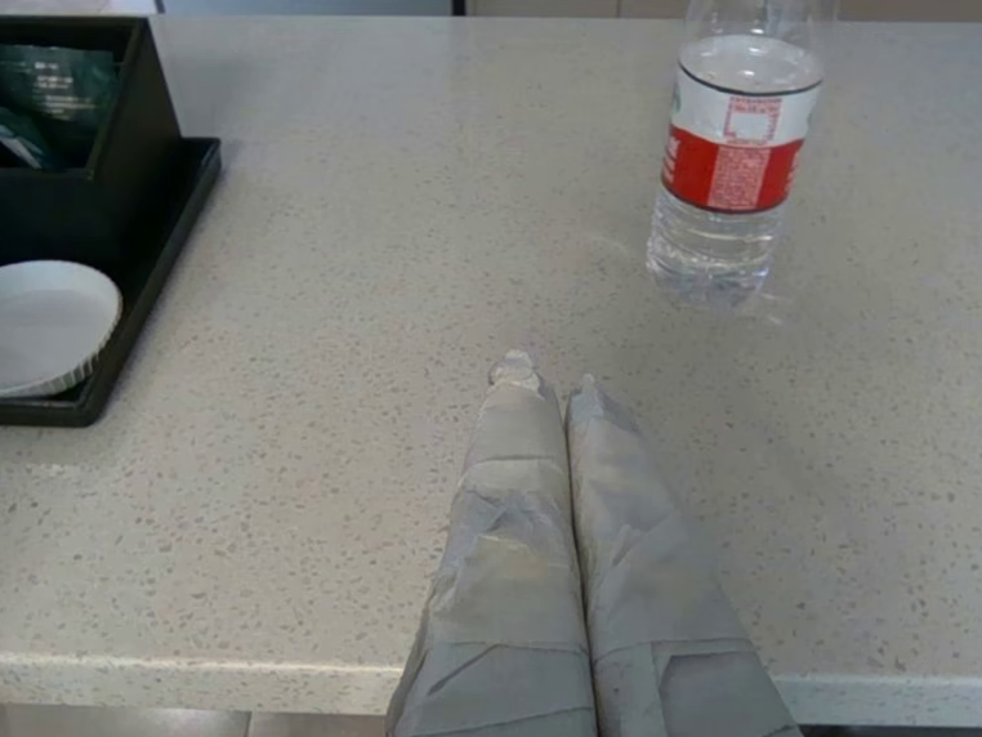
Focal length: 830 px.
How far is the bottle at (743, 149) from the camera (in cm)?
39.9
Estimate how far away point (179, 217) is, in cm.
48.3
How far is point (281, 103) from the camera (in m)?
0.58
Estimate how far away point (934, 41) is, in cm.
65.0
